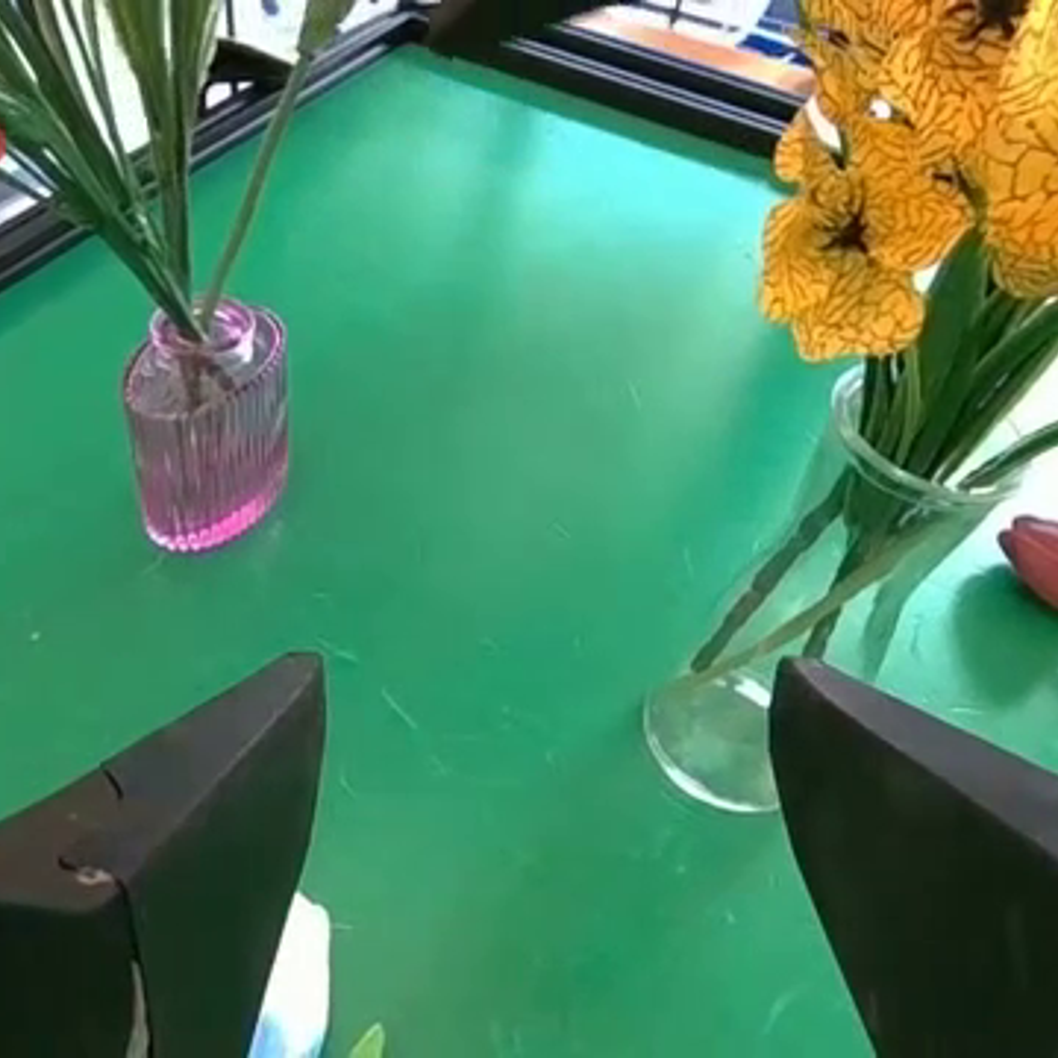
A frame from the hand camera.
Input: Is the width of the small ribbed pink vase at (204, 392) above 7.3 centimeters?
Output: No.
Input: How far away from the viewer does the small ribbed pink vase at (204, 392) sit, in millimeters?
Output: 315 millimeters.
